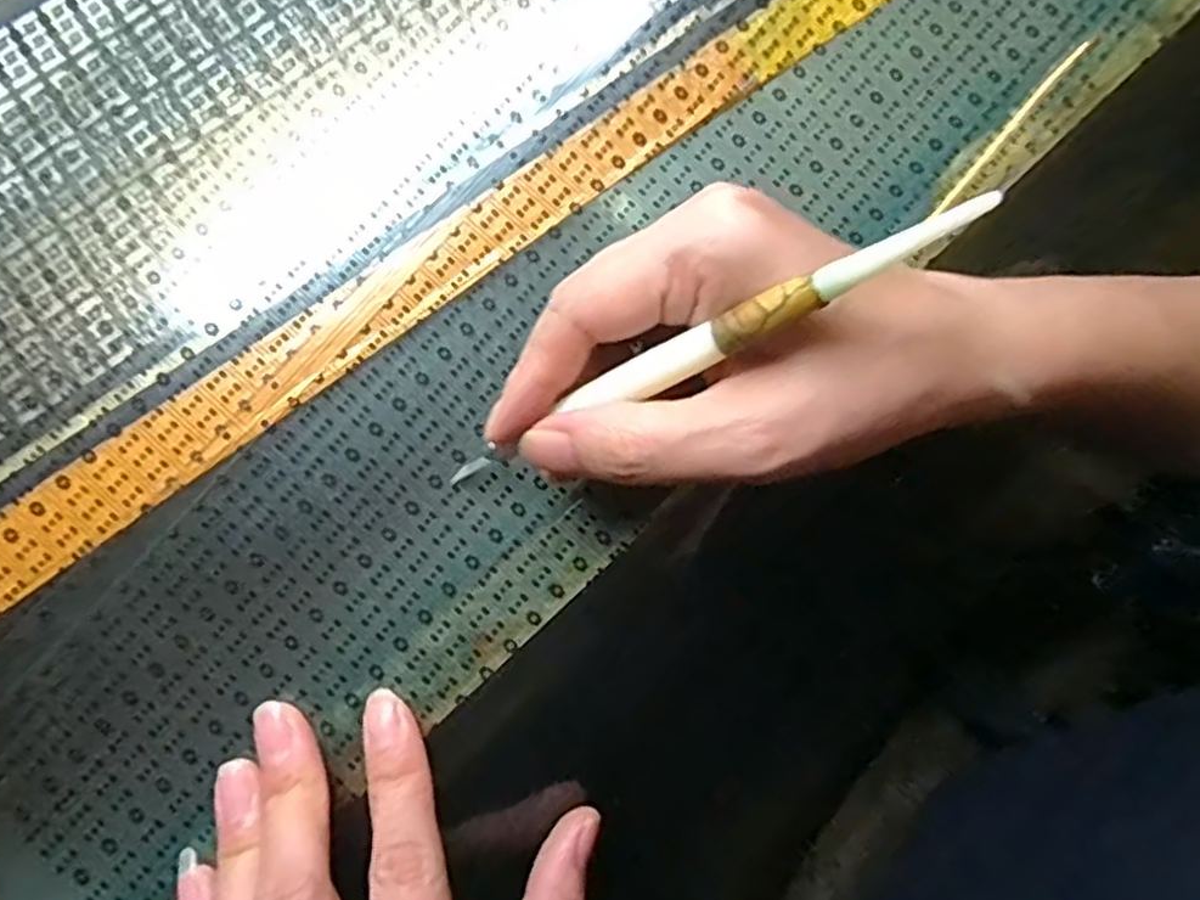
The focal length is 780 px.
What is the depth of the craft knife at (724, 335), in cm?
18.9
